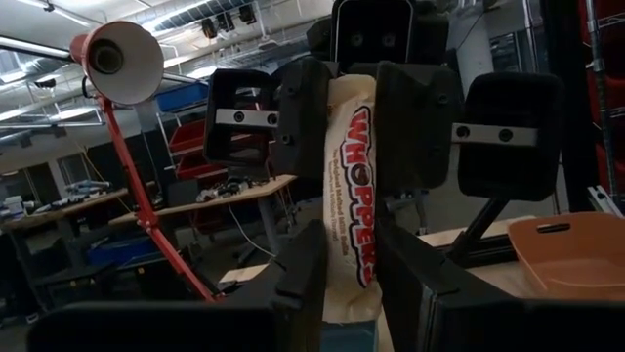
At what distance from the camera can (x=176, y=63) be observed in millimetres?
4322

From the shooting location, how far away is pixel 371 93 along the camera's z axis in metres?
0.10

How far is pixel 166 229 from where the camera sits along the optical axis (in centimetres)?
307.4

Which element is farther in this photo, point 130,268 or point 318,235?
point 130,268

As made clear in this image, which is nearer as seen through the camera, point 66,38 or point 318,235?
point 318,235

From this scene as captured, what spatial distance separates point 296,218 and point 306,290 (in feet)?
12.16

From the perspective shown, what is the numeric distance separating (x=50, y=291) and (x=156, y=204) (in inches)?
38.97

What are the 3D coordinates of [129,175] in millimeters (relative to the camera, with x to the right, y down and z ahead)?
(-323, -5, 548)

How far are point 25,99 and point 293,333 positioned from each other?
5552 millimetres

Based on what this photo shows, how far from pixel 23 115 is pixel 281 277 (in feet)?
18.21

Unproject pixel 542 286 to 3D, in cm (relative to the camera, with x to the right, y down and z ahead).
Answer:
(28.0, 13.2, 38.5)

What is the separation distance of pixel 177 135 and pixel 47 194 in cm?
197.7

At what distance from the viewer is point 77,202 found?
3021 millimetres

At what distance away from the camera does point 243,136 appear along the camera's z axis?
0.19m

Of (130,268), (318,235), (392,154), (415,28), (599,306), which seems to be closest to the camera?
(599,306)

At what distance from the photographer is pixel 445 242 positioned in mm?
665

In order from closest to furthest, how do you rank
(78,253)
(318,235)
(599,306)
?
1. (599,306)
2. (318,235)
3. (78,253)

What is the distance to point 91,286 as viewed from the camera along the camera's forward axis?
7.598ft

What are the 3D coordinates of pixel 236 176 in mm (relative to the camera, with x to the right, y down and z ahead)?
(-738, -20, 3006)

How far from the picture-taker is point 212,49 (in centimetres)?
428.5

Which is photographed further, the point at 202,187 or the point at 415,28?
the point at 202,187

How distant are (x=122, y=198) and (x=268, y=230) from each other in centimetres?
173.0

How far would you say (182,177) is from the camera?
3.48m
